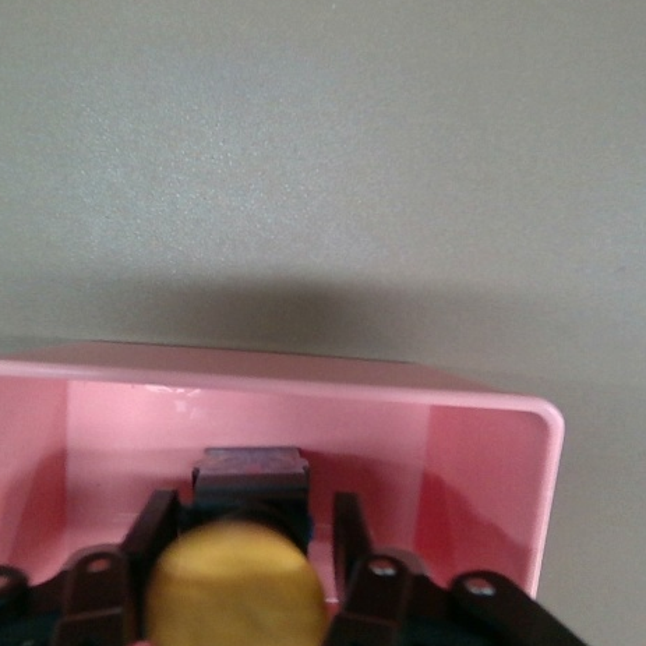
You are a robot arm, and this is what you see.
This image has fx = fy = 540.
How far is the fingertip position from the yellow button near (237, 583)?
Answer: Around 4.7 cm to the yellow button near (237, 583).
